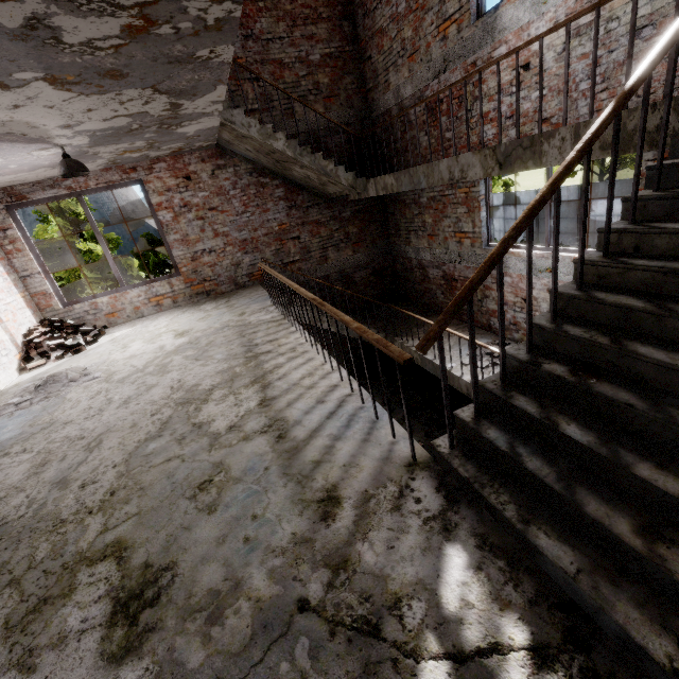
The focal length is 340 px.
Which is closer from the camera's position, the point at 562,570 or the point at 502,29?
the point at 562,570

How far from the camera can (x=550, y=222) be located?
5.38 metres

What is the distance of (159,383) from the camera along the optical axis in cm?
436

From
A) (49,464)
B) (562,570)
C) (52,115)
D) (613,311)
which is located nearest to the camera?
(562,570)

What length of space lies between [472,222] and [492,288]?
136cm

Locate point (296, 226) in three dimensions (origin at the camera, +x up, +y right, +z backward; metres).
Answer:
(2.95, -1.12, -8.87)

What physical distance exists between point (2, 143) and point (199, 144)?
340 centimetres

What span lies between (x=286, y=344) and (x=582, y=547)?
3.73 m

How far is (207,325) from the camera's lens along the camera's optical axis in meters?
6.36

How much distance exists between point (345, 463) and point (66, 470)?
2591 millimetres

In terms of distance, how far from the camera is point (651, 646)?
3.68ft

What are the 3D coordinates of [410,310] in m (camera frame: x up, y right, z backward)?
(0.82, 1.98, -9.52)

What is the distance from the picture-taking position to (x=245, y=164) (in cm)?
802

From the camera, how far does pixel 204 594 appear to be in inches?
68.9

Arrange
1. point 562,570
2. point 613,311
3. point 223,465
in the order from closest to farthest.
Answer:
point 562,570 < point 613,311 < point 223,465

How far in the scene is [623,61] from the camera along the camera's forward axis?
12.4 feet

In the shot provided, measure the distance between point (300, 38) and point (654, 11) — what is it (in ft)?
22.4

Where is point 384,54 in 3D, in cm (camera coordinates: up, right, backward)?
(623, 99, -743)

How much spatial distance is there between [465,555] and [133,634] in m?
1.66

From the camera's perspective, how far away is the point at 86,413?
13.2 ft

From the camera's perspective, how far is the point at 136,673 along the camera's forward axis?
150 centimetres

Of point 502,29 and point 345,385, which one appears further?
point 502,29

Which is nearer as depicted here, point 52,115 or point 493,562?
point 493,562
